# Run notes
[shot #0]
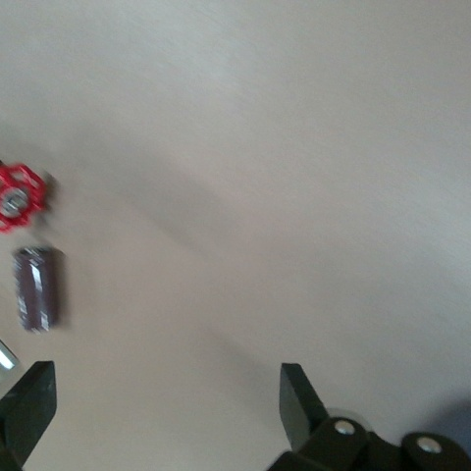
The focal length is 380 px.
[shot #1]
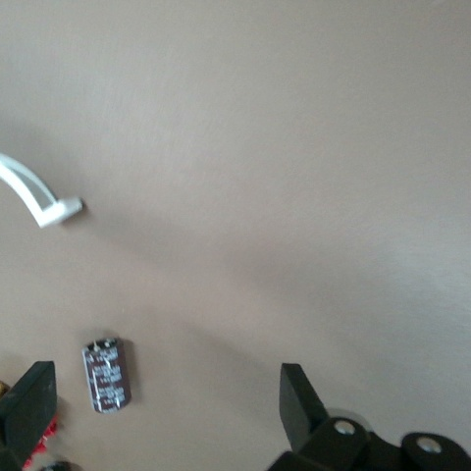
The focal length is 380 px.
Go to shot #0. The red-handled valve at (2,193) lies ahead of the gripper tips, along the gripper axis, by 98 mm.
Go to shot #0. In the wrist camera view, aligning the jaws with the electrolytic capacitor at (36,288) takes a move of 109 mm left and 13 mm up.
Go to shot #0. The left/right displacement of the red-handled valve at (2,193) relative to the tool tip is 117 mm left.
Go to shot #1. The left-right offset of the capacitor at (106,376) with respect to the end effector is 52 mm left.
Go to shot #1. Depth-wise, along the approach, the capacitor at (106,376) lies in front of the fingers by 109 mm.
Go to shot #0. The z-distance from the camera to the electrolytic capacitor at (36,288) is 291 mm.
